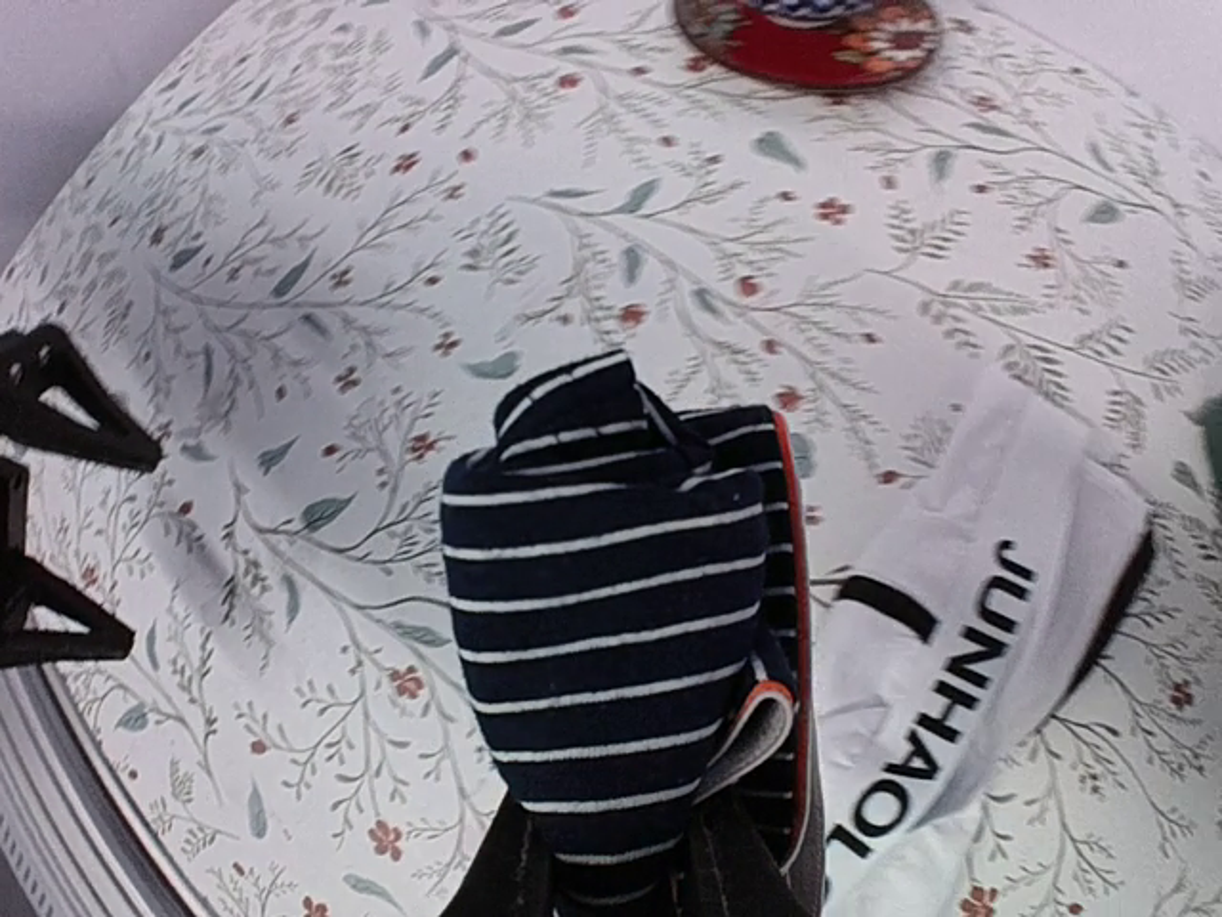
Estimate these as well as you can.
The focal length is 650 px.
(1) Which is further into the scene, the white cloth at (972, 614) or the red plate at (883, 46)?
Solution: red plate
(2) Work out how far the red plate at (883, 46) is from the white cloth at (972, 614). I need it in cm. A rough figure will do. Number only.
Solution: 30
